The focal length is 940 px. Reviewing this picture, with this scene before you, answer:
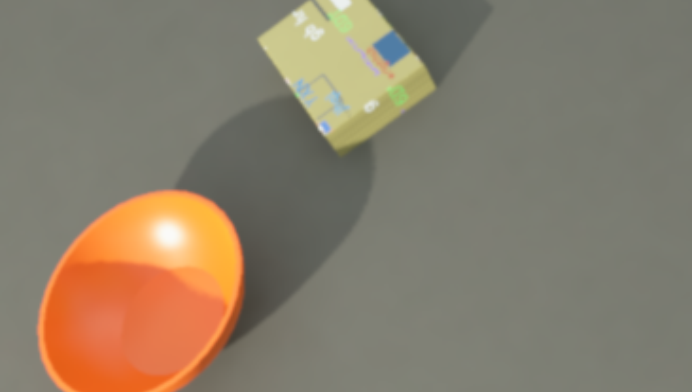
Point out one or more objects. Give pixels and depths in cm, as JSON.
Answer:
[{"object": "box", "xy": [346, 65], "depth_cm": 56.6}, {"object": "bowl", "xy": [142, 300], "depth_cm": 56.1}]

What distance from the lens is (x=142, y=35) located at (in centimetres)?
69.6

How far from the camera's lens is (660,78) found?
503 millimetres

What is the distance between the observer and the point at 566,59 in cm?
53.4

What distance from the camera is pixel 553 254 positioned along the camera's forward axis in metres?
0.474

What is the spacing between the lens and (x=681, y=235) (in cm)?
45.2
